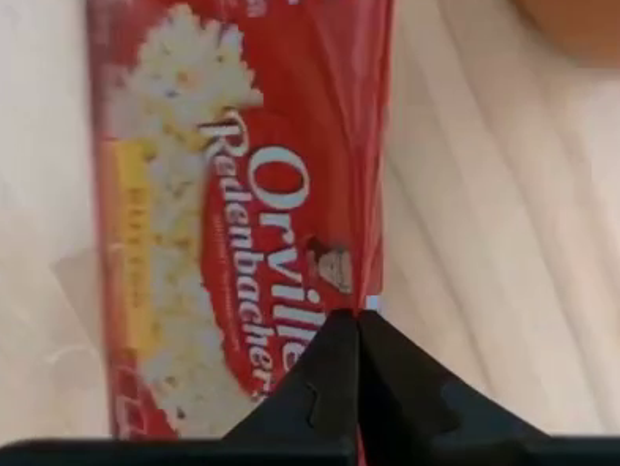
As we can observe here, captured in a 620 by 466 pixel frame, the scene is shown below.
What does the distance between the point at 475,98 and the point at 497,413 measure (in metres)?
0.135

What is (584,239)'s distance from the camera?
188 mm

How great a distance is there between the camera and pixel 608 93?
0.182m

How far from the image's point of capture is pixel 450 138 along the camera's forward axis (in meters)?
0.175

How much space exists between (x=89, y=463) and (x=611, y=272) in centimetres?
20.2

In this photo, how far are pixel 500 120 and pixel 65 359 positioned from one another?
0.166 meters

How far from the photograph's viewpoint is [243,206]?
5.50 inches

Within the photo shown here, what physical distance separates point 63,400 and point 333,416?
0.447 feet

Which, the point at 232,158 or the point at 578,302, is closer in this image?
the point at 232,158

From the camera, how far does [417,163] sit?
17.5 centimetres

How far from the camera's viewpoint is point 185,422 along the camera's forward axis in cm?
15.7

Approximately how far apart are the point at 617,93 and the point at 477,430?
0.558 ft

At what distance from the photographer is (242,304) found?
143 millimetres

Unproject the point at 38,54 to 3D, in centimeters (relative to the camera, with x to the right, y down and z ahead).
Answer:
(-8.2, -5.4, 15.4)

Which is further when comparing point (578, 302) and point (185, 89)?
point (578, 302)

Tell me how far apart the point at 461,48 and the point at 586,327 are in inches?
4.46

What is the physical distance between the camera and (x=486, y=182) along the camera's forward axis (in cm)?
17.9

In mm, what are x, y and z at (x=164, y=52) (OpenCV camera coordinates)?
(-41, -51, 145)

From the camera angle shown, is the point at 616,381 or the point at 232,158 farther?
the point at 616,381

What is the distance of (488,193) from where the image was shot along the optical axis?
180 mm

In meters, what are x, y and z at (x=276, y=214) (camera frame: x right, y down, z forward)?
(-0.009, -0.005, 0.136)
